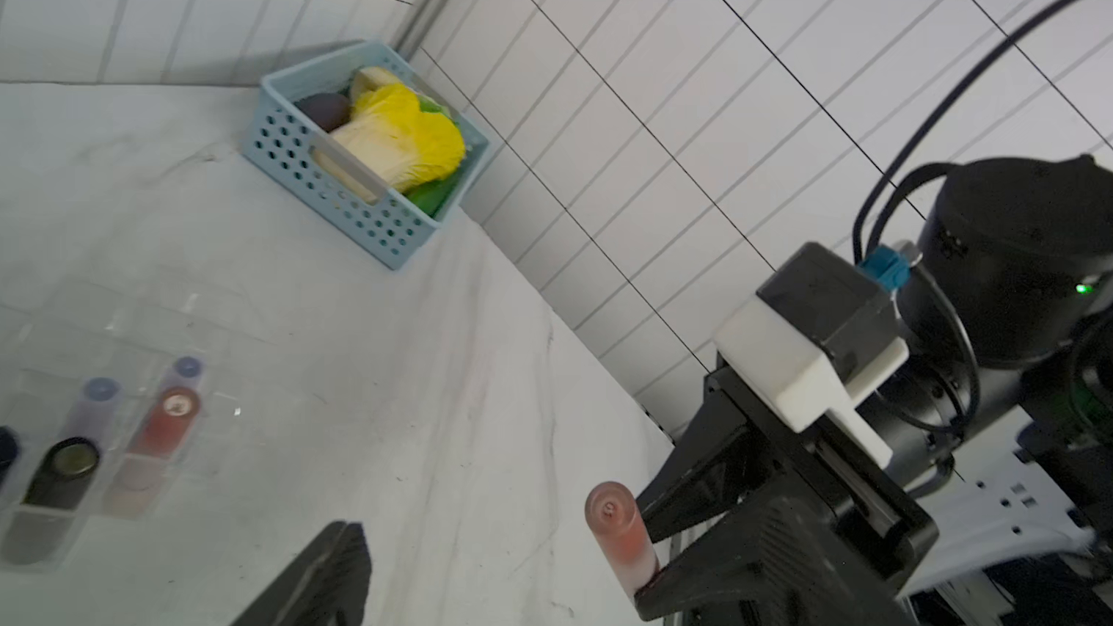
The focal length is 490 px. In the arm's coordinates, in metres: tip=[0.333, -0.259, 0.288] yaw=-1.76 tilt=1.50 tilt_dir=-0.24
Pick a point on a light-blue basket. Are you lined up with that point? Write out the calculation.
Light-blue basket: at (392, 227)
Spot straight below the gripper: below the picture
Error right in the picture ~ -0.019 m
Error up in the picture ~ 0.388 m
Picture right, in the arm's axes = (cos(yaw), sin(yaw)) = (cos(-1.76), sin(-1.76)) = (-0.188, -0.982)
Picture up, in the arm's axes = (-sin(yaw), cos(yaw)) = (0.982, -0.188)
Move = error right * picture right + error up * picture up = -0.019 * (-0.188, -0.982) + 0.388 * (0.982, -0.188) = (0.385, -0.054) m
New position = tip + move = (0.333, -0.259) + (0.385, -0.054) = (0.718, -0.313) m
Length of the move = sqrt(0.385**2 + (-0.054)**2) = 0.389 m
Lined up (within 0.02 m)? 0.389 >= 0.02, so no
